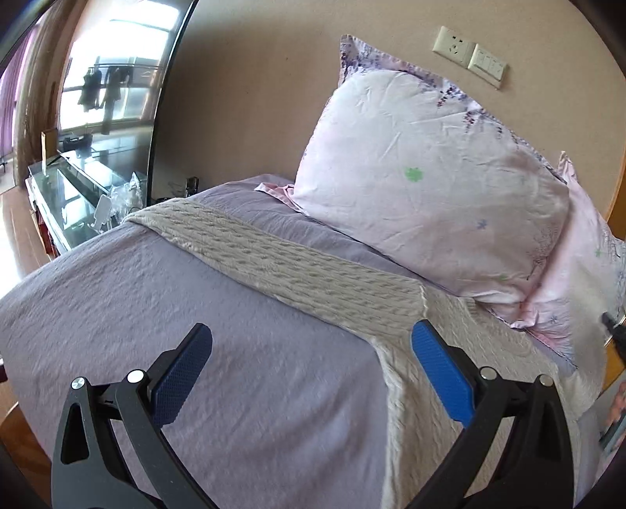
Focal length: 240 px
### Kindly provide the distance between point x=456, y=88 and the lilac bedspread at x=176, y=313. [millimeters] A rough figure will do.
549

